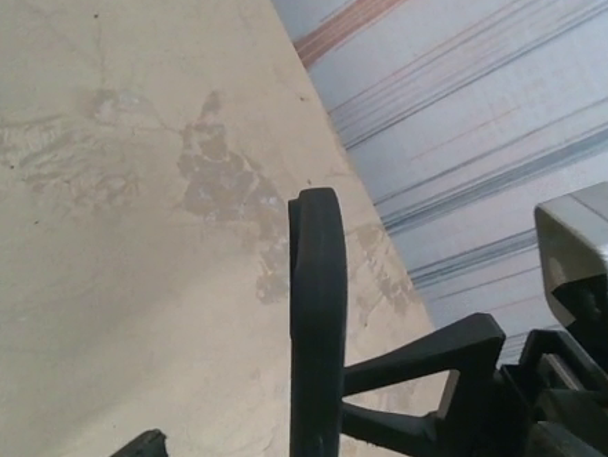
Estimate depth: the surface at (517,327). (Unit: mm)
612 mm
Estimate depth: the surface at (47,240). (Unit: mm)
294 mm
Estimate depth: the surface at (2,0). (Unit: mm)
327 mm
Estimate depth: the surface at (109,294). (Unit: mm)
310 mm
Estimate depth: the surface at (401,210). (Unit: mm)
637 mm
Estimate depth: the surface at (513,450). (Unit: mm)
194 mm
